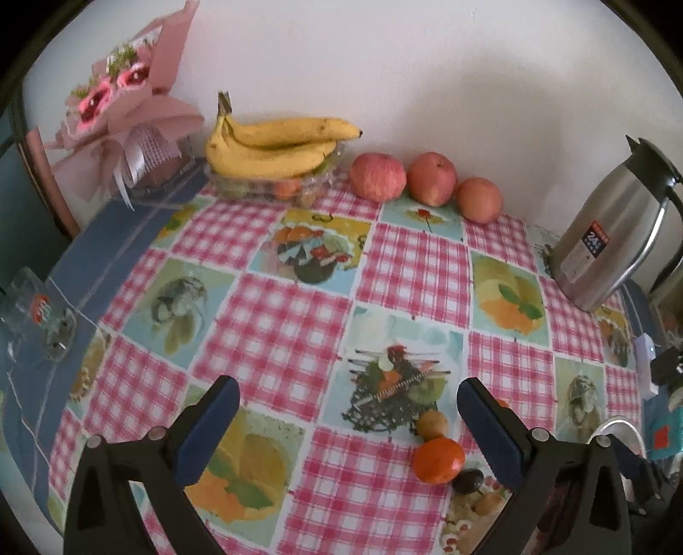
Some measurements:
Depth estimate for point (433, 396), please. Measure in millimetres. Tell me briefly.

In this image, the depth of point (433, 396) is roughly 210 millimetres.

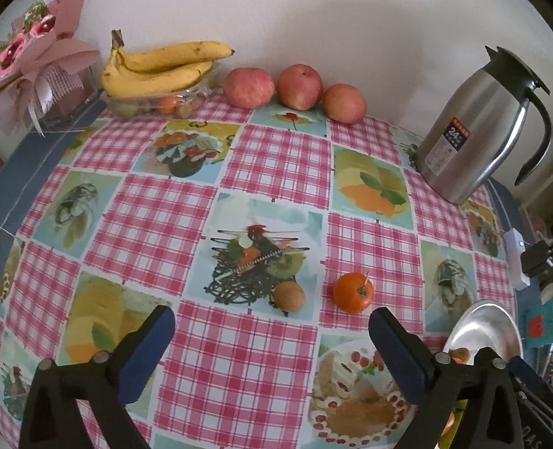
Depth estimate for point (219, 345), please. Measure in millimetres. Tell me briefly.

In this image, the depth of point (219, 345) is roughly 170 millimetres.

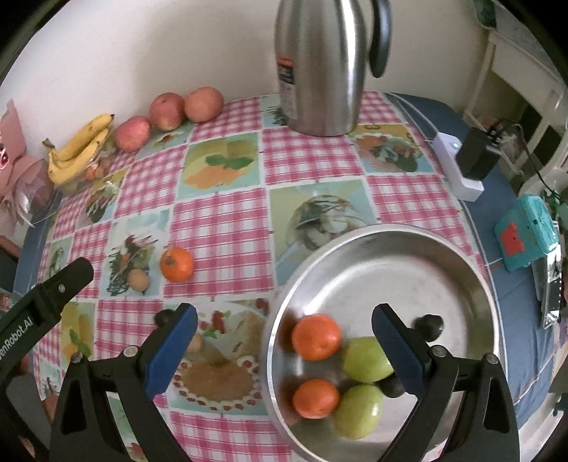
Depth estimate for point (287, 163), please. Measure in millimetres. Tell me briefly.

In this image, the depth of point (287, 163) is roughly 264 millimetres.

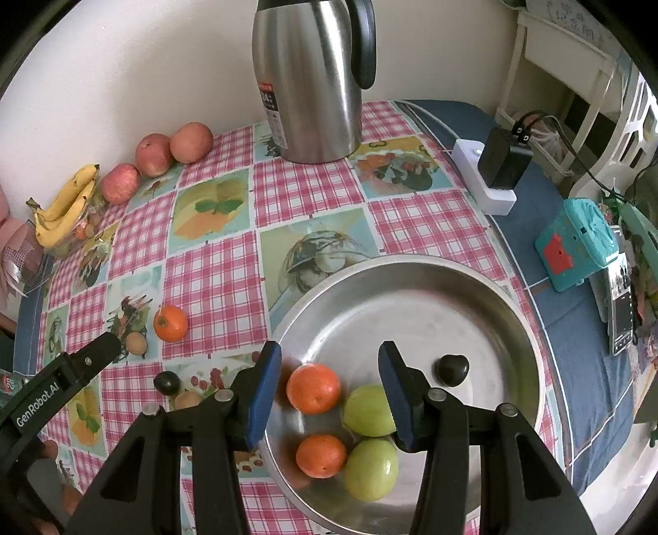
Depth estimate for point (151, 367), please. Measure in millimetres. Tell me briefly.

In this image, the depth of point (151, 367) is roughly 208 millimetres.

